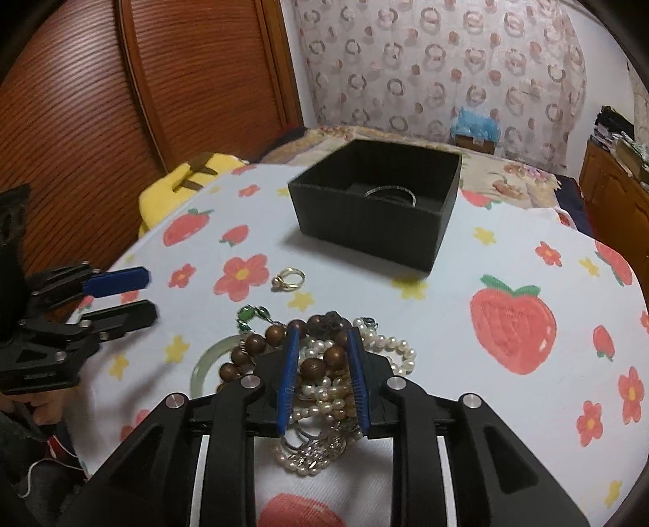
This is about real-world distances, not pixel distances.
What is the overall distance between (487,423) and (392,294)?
129 millimetres

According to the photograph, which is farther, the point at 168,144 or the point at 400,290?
the point at 168,144

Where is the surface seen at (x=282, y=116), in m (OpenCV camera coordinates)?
(-0.223, -0.844, 1.140)

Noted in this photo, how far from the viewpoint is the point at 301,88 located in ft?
5.86

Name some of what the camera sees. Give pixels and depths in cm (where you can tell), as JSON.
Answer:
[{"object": "open black box", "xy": [365, 231], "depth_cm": 19.1}, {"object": "gold ring", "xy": [289, 280]}, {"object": "silver bangle", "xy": [392, 195]}, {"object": "pale jade bangle", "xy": [201, 365]}, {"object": "ribbed wooden headboard", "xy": [81, 101]}]

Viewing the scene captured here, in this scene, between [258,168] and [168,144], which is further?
[168,144]

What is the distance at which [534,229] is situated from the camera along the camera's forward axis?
0.650ft

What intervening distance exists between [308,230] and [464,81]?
196.6cm

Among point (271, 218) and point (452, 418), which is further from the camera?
point (271, 218)

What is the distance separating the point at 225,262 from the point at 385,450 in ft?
0.69

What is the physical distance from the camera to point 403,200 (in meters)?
0.25

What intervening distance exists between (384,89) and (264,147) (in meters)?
1.22

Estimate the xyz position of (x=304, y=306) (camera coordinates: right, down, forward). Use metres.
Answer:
(-0.015, 0.024, 0.184)

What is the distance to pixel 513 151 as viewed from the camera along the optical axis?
1327 millimetres

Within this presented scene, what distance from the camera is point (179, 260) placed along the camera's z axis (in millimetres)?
253

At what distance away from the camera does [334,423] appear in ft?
0.36

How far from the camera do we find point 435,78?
128.5 centimetres

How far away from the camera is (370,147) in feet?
0.85
